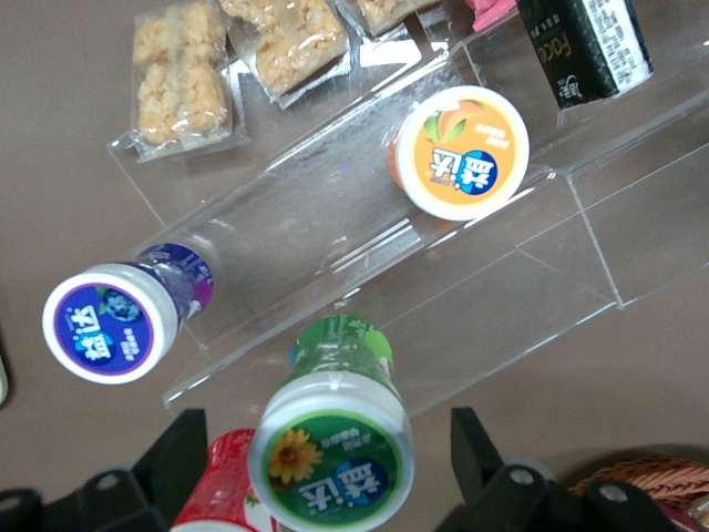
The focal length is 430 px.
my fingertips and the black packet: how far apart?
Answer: 197 millimetres
